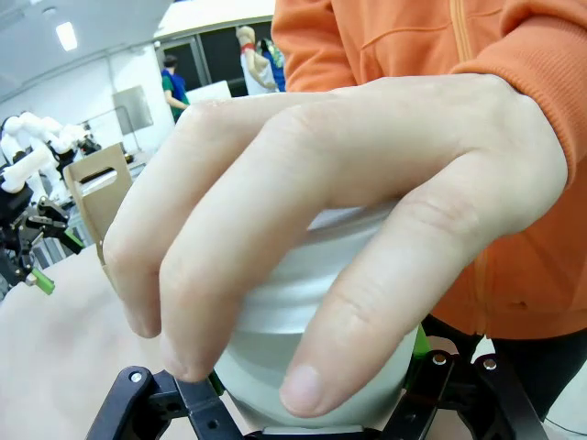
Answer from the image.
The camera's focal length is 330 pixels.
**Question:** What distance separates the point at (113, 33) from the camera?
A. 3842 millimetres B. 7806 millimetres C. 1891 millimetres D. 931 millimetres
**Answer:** A. 3842 millimetres

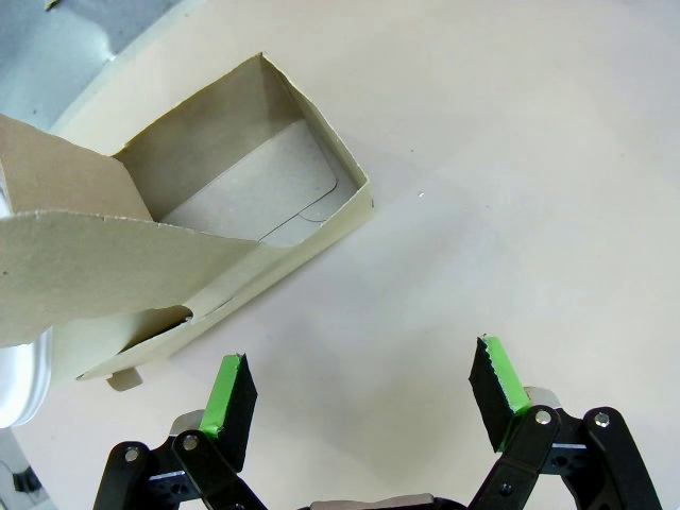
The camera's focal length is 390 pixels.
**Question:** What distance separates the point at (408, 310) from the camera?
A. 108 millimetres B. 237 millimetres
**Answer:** B. 237 millimetres

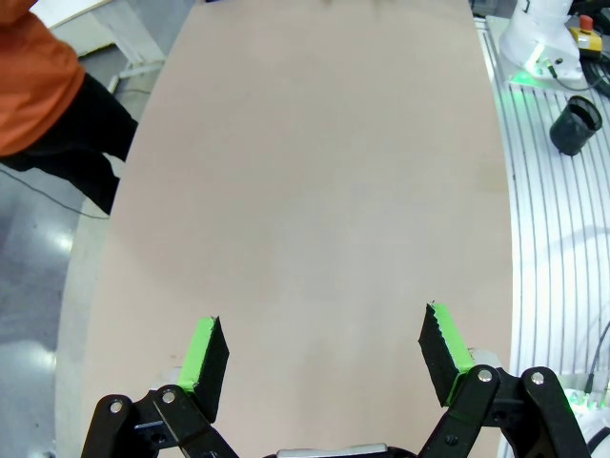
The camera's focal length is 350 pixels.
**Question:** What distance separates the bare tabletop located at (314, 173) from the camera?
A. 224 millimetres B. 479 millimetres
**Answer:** B. 479 millimetres

